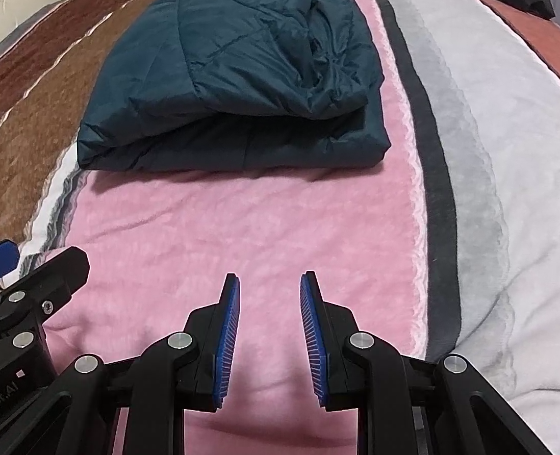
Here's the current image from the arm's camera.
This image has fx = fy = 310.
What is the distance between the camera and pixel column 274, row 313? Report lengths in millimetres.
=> 215 millimetres
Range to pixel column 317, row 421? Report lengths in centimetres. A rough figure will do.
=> 18 centimetres
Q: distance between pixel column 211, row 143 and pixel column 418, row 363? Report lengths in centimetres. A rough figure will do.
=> 22 centimetres
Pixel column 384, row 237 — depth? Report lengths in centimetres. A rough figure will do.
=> 24 centimetres
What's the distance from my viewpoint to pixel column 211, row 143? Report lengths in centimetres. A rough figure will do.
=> 24 centimetres
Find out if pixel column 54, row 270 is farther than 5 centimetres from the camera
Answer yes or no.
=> yes
